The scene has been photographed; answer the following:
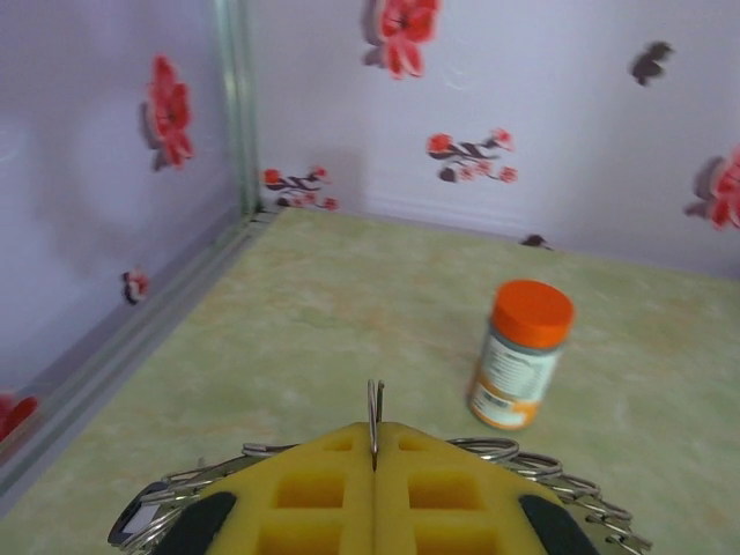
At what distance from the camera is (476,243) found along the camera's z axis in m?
0.580

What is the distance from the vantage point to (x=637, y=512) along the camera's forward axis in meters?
0.298

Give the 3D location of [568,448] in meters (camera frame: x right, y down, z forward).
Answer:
(0.148, 0.127, 0.336)

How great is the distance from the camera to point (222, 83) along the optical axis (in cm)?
56.9

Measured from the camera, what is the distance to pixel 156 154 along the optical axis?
0.484 meters

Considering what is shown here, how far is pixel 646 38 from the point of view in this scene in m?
0.459

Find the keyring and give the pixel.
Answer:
(374, 411)

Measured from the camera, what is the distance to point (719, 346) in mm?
439

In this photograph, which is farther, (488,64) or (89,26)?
(488,64)

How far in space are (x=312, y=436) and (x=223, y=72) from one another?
458 millimetres

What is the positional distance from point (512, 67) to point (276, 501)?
21.24 inches

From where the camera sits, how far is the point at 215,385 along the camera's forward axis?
1.209 feet

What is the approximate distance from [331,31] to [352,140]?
0.129 m

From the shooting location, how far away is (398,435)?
8.4 centimetres

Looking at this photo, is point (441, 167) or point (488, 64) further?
point (441, 167)

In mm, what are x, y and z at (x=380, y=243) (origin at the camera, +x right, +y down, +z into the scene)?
(14, -42, 568)

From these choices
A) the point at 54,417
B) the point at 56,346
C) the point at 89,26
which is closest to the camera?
the point at 54,417

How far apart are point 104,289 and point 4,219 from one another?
0.125 m
